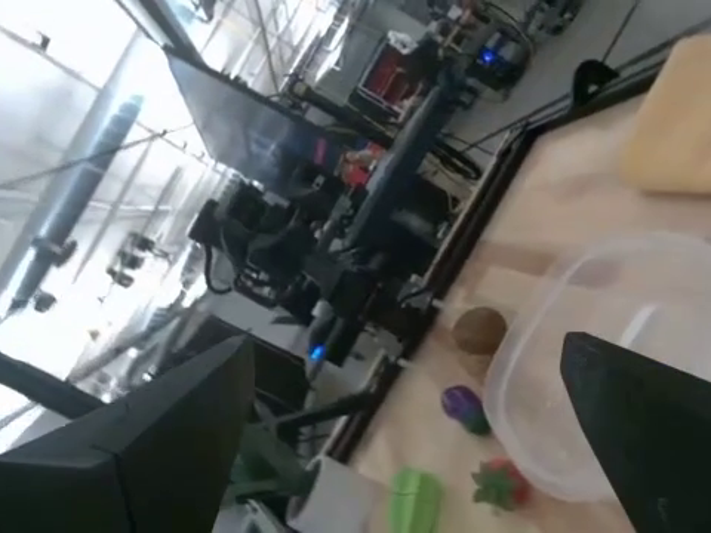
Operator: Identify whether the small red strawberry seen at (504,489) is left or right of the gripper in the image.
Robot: Right, I think.
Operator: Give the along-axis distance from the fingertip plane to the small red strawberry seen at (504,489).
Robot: 18 cm ahead.
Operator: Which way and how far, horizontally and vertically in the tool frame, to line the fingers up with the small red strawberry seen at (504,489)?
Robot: Move 9 cm to the right and 22 cm down.
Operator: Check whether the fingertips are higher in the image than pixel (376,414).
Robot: Yes.
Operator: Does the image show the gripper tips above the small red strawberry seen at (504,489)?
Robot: Yes.
